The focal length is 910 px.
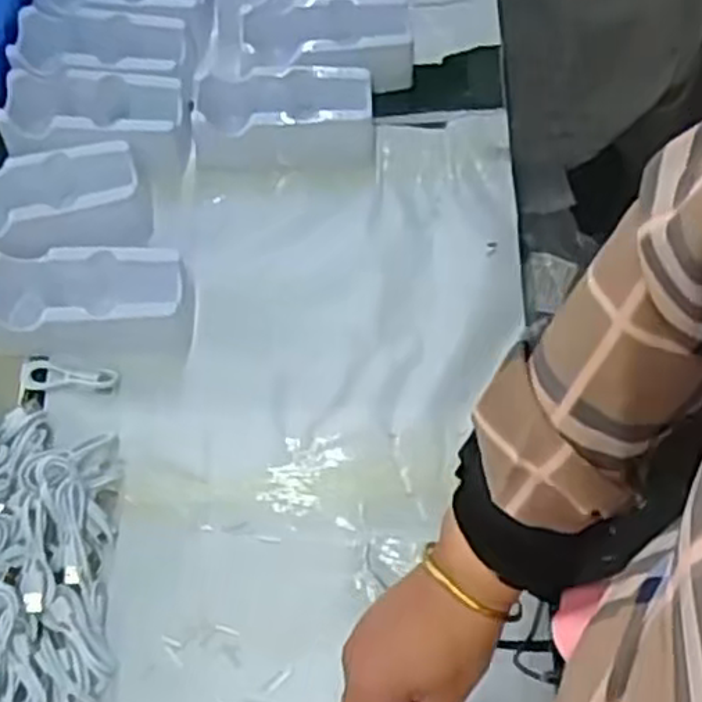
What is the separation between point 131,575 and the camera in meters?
0.655

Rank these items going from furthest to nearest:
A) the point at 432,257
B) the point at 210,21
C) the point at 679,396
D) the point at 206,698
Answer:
1. the point at 210,21
2. the point at 432,257
3. the point at 206,698
4. the point at 679,396

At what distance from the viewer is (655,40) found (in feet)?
3.877

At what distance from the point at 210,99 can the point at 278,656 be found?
50.2 centimetres

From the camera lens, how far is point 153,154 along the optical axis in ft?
2.602

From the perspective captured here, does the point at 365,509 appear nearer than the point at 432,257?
Yes

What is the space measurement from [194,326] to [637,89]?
30.98 inches

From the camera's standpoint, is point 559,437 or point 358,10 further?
point 358,10

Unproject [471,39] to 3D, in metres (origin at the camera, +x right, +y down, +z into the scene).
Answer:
(0.118, -0.307, 0.906)

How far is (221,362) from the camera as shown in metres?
0.731

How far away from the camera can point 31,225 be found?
2.457 feet

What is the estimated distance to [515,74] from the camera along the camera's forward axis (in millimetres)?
1178

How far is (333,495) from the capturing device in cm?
68.2

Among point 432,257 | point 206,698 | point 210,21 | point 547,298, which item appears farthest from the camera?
point 547,298

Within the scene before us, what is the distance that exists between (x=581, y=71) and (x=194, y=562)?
2.776 ft

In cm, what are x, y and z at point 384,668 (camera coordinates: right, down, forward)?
(1.8, 17.2, 48.4)

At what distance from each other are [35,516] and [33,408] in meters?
0.103

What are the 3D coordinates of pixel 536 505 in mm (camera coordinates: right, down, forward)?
(92, 77, 446)

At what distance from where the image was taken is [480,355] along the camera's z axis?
2.410 ft

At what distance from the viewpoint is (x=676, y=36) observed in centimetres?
118.2

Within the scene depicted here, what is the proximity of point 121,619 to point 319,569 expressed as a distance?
0.479 ft

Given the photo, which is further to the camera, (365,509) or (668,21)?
(668,21)

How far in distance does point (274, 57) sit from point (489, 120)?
0.210 meters
